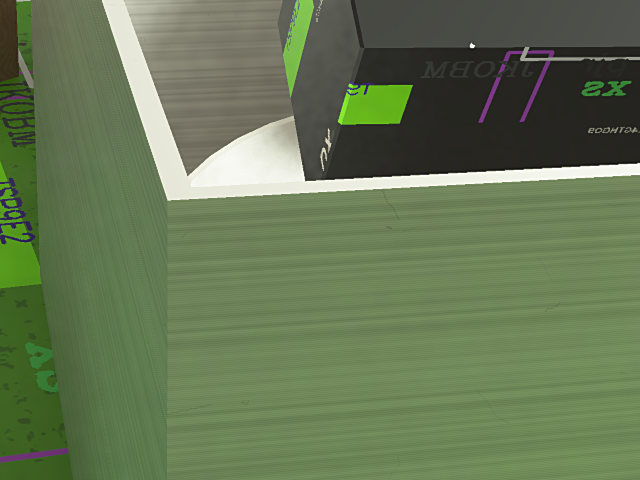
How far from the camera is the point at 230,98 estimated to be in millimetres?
732

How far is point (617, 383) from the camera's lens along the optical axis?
34.7 centimetres

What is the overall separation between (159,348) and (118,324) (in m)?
0.081

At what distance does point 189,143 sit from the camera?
2.417ft

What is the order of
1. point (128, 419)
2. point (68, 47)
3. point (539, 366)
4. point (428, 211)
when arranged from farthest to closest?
point (68, 47), point (128, 419), point (539, 366), point (428, 211)

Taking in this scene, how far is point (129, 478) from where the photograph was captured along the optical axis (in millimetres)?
409

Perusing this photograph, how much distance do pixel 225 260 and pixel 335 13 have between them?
122 millimetres

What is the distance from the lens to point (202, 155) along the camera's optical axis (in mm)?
740

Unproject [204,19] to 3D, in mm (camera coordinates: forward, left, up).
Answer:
(714, 47, 91)

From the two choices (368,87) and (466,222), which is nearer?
(466,222)

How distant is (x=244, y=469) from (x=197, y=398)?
19 millimetres

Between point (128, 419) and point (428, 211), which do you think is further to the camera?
point (128, 419)

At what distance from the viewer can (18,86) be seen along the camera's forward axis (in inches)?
37.53

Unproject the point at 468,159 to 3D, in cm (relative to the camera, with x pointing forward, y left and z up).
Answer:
(44.2, -3.8, 2.0)

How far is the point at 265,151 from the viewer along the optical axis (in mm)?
667

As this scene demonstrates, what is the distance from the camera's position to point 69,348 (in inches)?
23.32

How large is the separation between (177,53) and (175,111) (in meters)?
0.026

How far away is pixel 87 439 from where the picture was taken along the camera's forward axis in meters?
0.535

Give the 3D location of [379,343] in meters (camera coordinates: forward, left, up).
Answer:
(0.331, -0.011, -0.020)

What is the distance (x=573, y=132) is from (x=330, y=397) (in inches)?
5.31

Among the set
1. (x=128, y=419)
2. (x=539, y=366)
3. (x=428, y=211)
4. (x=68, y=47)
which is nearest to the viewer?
(x=428, y=211)

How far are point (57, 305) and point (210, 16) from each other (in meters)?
0.145
